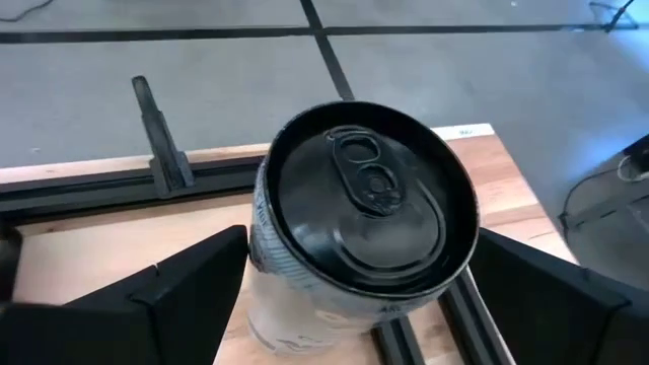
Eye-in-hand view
| viewer distance to the surface at (192, 46) | 150.3 centimetres |
| depth to the surface at (566, 64) | 211.4 centimetres |
| the surface at (321, 47) camera range | 169.6 centimetres |
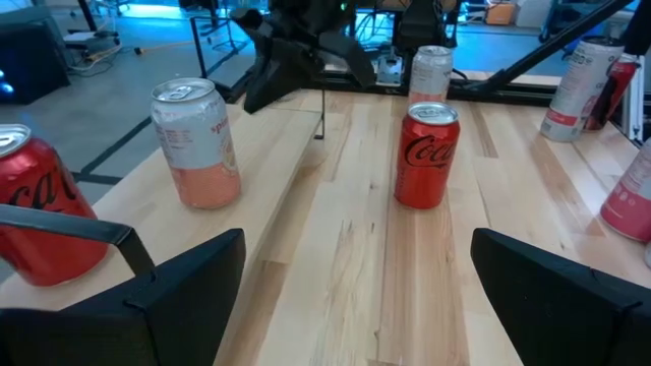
| viewer distance to the surface at (215, 332) | 8.5 centimetres |
| depth to the surface at (67, 65) | 320.4 centimetres |
| the surface at (64, 126) camera range | 225.9 centimetres |
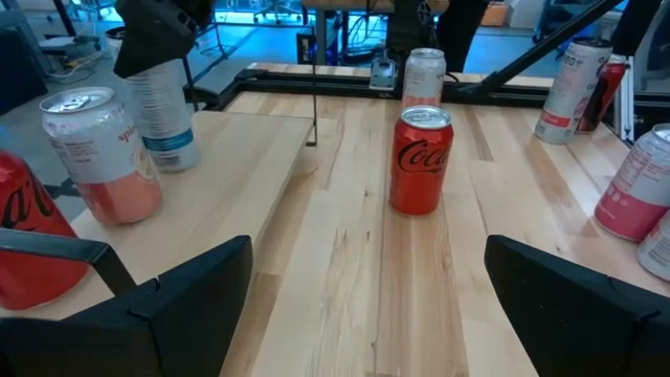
| viewer distance to the surface at (24, 58) | 269.9 centimetres |
| depth to the surface at (608, 130) | 60.7 centimetres |
| the surface at (625, 276) camera range | 34.6 centimetres |
